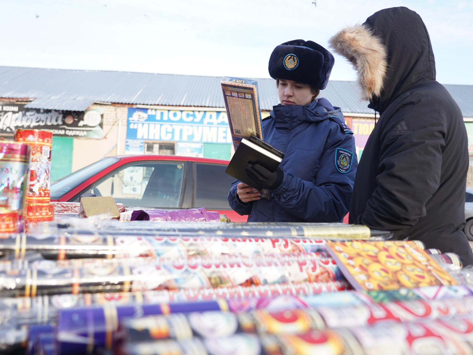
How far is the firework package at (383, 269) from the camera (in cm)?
103.7
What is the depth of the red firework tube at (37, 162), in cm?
141.7
